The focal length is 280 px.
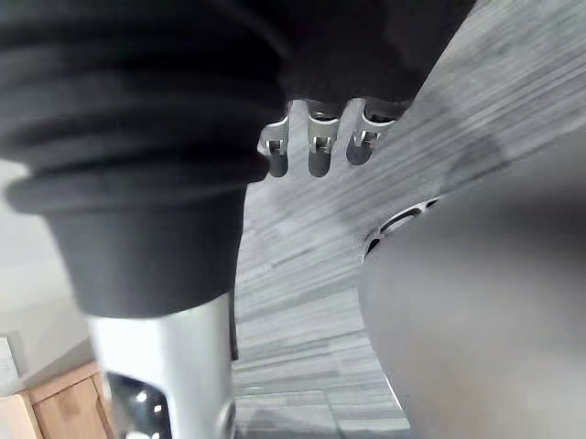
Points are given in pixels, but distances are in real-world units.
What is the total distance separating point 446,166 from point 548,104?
0.154 meters

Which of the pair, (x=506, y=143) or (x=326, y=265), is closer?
(x=506, y=143)

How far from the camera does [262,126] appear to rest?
62 millimetres

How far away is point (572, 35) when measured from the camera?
1.229ft

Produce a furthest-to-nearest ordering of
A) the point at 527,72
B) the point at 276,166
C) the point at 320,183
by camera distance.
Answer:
1. the point at 320,183
2. the point at 527,72
3. the point at 276,166

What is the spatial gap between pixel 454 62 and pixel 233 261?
56.9 cm

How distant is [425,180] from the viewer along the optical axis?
19.97 inches

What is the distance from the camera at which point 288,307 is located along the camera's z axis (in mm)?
728

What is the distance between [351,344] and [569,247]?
0.602 metres

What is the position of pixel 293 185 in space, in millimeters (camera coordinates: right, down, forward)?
(18, -110, 670)

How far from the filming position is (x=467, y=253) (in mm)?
122

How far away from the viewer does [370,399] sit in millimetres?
628

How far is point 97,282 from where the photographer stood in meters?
0.052

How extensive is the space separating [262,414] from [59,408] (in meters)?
0.580

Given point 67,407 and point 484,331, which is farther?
point 67,407

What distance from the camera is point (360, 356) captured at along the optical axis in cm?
62.8

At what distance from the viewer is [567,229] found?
0.097 meters

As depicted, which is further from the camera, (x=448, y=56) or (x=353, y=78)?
(x=448, y=56)

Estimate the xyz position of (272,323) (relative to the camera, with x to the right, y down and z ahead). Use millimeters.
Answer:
(-38, 259, 769)

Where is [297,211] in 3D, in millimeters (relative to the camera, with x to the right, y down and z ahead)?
(27, -45, 673)

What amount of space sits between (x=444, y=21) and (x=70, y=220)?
97 mm

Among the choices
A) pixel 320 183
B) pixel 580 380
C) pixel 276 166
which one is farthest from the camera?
pixel 320 183

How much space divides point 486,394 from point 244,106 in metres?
0.133
